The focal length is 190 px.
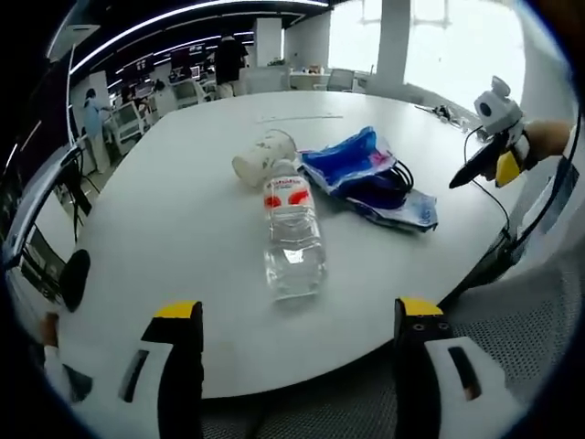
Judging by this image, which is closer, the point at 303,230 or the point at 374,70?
the point at 303,230

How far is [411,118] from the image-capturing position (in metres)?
0.73

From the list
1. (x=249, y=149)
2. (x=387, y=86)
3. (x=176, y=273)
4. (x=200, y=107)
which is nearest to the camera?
(x=176, y=273)

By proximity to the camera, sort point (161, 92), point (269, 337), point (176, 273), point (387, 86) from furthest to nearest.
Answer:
point (161, 92)
point (387, 86)
point (176, 273)
point (269, 337)

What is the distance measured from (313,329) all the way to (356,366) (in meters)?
0.05

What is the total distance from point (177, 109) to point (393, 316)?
3.15 m

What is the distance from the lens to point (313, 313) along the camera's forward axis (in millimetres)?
157

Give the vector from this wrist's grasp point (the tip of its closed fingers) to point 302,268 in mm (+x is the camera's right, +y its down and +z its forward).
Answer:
(5, -7, 35)

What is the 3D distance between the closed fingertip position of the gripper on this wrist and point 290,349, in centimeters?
5.9

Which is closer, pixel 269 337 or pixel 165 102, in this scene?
pixel 269 337

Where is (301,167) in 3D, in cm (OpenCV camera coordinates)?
(0.3, -6.6, 25.3)

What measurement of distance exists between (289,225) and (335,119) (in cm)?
50.7

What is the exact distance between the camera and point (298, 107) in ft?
2.10

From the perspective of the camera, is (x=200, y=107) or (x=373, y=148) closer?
(x=373, y=148)

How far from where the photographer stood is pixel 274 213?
17.2 cm

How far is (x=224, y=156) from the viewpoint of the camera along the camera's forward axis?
1.153ft

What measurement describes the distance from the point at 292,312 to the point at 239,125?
1.656ft

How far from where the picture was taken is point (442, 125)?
791 millimetres

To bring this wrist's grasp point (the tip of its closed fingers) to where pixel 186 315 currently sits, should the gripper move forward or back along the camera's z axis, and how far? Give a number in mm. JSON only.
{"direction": "back", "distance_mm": 45}

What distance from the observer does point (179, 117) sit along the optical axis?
655 millimetres

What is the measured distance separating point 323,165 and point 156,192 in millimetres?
286

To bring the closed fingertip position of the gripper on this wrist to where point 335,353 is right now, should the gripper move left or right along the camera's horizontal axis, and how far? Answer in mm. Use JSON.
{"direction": "right", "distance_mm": 33}

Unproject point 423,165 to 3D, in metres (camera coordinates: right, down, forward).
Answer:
(0.286, -0.118, 0.365)

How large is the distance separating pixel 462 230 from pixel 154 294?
1.415ft

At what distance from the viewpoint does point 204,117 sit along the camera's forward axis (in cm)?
59.3

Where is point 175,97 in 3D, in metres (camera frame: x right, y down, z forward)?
(-1.760, -1.702, 1.919)

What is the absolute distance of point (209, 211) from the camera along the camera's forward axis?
242mm
